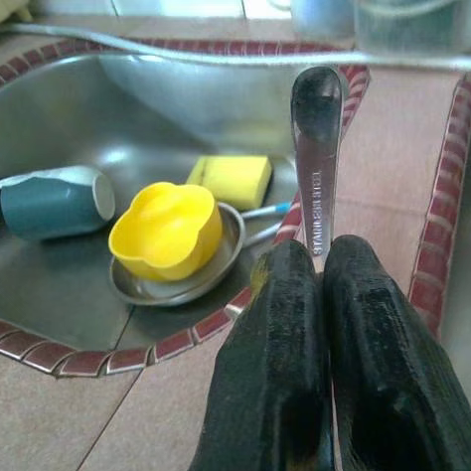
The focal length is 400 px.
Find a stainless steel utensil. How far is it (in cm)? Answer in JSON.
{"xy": [311, 160], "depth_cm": 11.0}
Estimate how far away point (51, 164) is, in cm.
50.3
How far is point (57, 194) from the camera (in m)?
0.426
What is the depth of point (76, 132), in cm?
51.1
